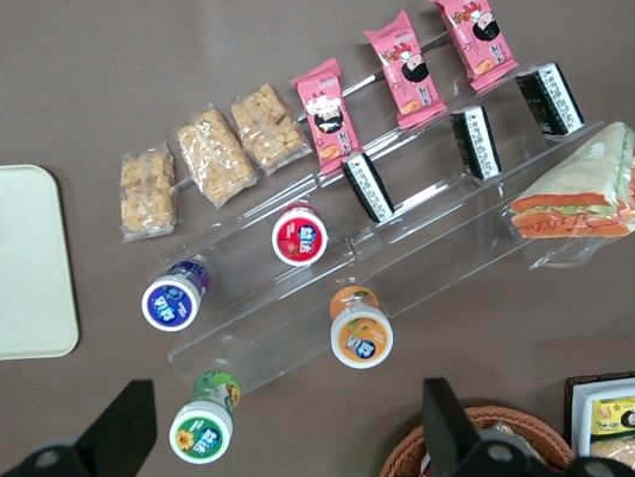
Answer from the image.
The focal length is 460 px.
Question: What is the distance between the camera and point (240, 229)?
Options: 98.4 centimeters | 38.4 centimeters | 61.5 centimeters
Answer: 61.5 centimeters

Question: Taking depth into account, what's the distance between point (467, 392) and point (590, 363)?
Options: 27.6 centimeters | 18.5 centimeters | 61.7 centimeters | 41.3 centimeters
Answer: 18.5 centimeters

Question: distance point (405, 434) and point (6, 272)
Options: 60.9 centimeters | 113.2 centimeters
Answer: 60.9 centimeters

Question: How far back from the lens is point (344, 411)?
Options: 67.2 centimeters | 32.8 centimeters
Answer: 67.2 centimeters

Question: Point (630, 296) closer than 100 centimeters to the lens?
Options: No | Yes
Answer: Yes

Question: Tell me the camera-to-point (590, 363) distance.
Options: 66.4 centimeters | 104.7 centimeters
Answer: 66.4 centimeters

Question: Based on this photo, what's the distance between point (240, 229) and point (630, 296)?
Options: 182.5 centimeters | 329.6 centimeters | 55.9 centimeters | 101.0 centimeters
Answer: 55.9 centimeters

